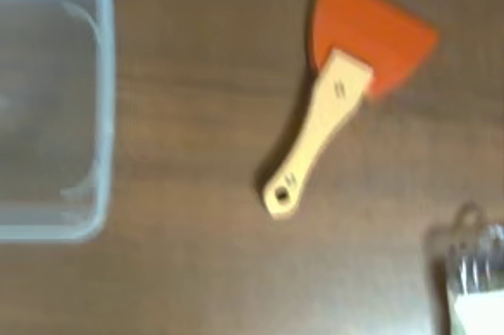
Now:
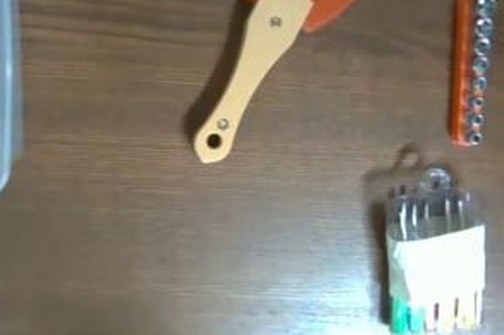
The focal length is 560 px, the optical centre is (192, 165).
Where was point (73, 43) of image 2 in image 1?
[159, 106]
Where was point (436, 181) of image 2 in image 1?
[495, 237]
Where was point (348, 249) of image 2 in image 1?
[409, 303]
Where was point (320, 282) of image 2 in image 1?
[383, 334]
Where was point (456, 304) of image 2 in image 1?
out of view
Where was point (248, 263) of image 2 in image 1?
[313, 312]
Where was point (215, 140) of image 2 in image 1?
[283, 194]
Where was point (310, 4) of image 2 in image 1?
[371, 71]
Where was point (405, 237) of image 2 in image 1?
[465, 291]
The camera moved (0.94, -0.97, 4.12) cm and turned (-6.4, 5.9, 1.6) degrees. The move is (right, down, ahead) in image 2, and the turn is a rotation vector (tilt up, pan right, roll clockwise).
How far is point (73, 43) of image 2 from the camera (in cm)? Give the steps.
In image 1: (159, 106)
Lens distortion: small
With the camera's turn undone = (159, 106) rotated by (6.4, -5.9, -1.6) degrees = (97, 42)
Parallax in x = 97 - 73 = 24 px
Pixels from centre = 97 - 192 = -95 px
Depth = (focal length · move right - pixels from centre · move ahead) / parallax = (560 · 0.94 - (-95) · 4.12) / 24 = (526.4 - (-391.4)) / 24 = 917.8 / 24 = 38.2 cm
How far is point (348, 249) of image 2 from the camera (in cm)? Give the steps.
In image 1: (409, 303)
Lens distortion: small
With the camera's turn undone = (409, 303) rotated by (6.4, -5.9, -1.6) degrees = (344, 230)
Parallax in y = 230 - 249 = -19 px
Pixels from centre = 230 - 165 = 65 px
Depth = (focal length · move down - pixels from centre · move ahead) / parallax = (560 · (-0.97) - 65 · 4.12) / (-19) = (-543.2 - 267.8) / (-19) = -811 / (-19) = 42.7 cm
